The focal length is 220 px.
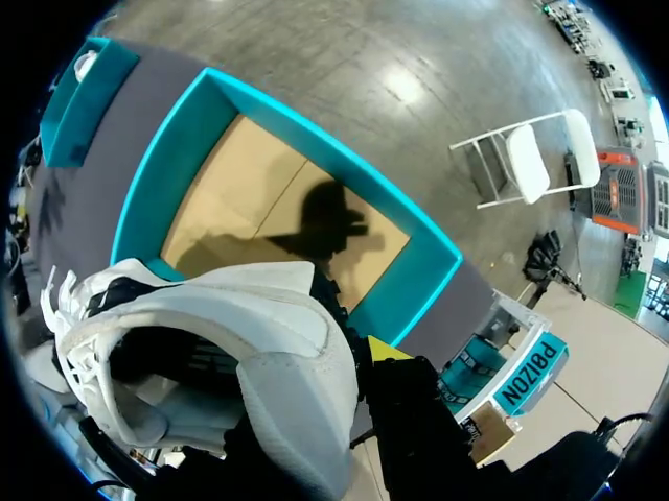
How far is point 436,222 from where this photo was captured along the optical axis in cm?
123.7

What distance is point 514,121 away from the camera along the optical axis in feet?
3.811

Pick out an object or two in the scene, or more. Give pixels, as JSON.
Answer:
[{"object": "white shoe", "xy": [260, 343]}]

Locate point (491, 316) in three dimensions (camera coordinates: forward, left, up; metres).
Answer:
(1.028, -0.811, -0.341)

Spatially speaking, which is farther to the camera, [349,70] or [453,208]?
[453,208]

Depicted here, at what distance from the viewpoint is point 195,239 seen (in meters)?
0.299

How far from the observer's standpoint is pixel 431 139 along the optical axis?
3.596 feet

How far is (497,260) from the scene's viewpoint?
4.647 ft

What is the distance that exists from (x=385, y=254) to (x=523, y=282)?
1980 millimetres

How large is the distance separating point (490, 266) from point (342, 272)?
151.5 cm

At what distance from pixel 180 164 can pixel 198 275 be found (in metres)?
0.189

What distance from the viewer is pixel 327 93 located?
3.078 ft

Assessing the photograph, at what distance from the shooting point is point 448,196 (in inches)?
47.48

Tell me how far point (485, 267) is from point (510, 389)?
95.9cm

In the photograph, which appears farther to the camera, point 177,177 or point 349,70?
point 349,70

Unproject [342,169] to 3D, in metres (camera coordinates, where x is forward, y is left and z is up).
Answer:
(0.242, 0.008, 0.102)

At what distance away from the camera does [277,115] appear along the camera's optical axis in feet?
0.583

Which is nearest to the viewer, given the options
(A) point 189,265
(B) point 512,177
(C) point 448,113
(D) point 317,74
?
(A) point 189,265
